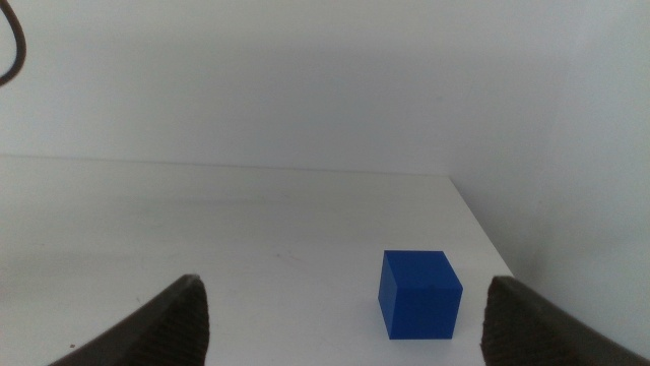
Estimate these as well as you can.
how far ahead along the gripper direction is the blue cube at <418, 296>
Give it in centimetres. 18.7 centimetres.
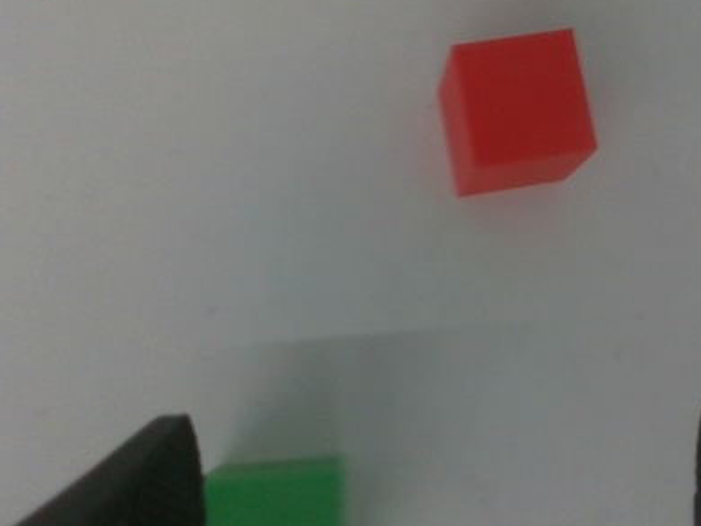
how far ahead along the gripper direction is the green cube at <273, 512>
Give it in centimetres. 12.5 centimetres.
